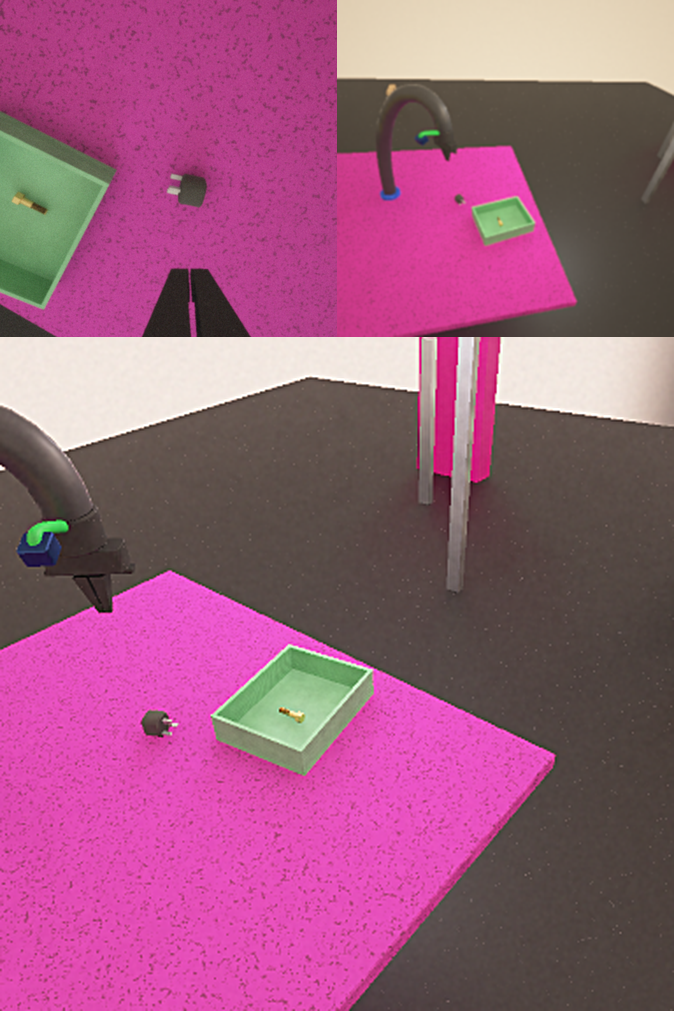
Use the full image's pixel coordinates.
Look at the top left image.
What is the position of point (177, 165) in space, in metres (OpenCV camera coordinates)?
(0.013, -0.004, 0.432)

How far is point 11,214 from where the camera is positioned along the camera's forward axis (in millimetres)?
459

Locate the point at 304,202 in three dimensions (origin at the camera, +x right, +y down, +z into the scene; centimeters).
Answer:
(19.9, 5.0, 44.6)

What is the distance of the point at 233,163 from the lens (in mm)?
429

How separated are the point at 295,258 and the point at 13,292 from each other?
42.1 cm

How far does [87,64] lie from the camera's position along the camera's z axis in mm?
391

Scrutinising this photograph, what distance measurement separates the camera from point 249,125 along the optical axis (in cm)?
41.1

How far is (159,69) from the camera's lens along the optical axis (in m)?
0.391

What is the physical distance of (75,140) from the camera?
0.423 meters

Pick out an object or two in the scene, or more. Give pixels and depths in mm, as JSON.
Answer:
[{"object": "bin", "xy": [6, 228], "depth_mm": 467}, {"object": "plug", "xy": [189, 190], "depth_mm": 400}, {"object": "bolt", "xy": [28, 203], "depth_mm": 439}]

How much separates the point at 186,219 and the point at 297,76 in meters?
0.246

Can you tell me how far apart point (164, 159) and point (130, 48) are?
14.8cm

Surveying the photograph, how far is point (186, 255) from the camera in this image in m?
0.479

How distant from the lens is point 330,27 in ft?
1.212
